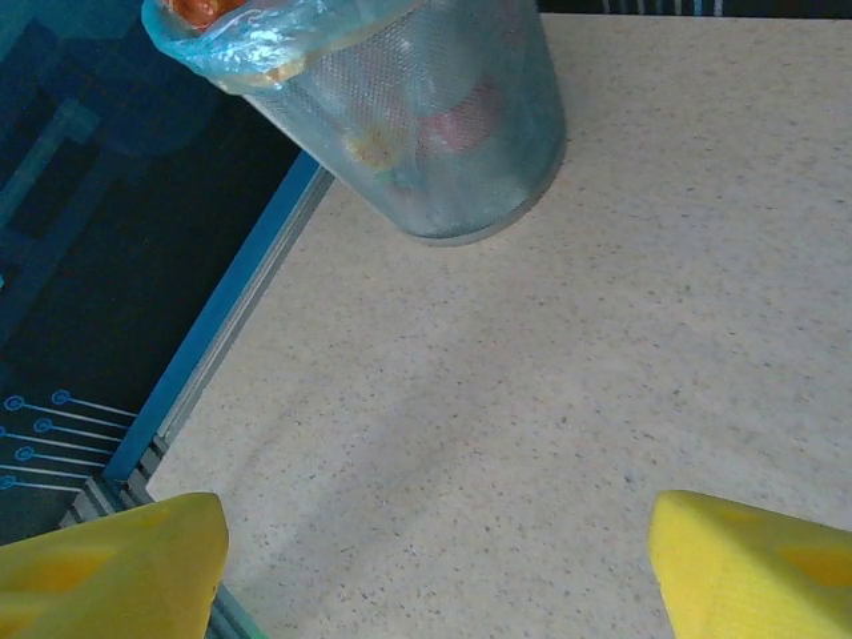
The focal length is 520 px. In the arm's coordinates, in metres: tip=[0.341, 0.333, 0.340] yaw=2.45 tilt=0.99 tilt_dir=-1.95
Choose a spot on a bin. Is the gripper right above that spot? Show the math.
Bin: at (427, 103)
Where the gripper would land: (641, 563)
Error right in the image ≈ -0.066 m
Error up in the image ≈ 0.283 m
Image right, in the arm's axes = (cos(yaw), sin(yaw)) = (cos(2.45), sin(2.45)) = (-0.770, 0.638)
Image up, in the arm's axes = (-sin(yaw), cos(yaw)) = (-0.638, -0.770)
Move = error right · image right + error up · image up = -0.066 · (-0.770, 0.638) + 0.283 · (-0.638, -0.770) = (-0.130, -0.260) m
Target = tip + move = (0.341, 0.333) + (-0.130, -0.260) = (0.211, 0.073) m
Length of the move = √((-0.130)² + (-0.260)²) = 0.291 m
Lined up (within 0.02 m)? 0.291 ≥ 0.02, so no
